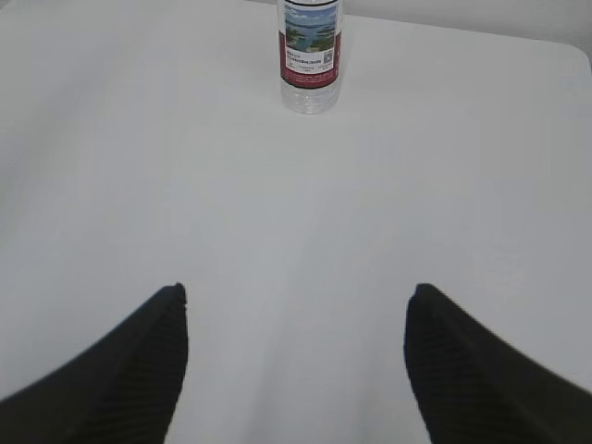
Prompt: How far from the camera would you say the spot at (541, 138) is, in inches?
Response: approximately 19 in

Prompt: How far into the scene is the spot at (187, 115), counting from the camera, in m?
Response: approximately 0.50 m

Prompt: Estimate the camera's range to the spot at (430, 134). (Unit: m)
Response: approximately 0.48 m

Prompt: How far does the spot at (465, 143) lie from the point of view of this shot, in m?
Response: approximately 0.47 m

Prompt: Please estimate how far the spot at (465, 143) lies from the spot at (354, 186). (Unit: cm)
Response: approximately 13 cm

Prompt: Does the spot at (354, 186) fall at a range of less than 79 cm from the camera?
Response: yes

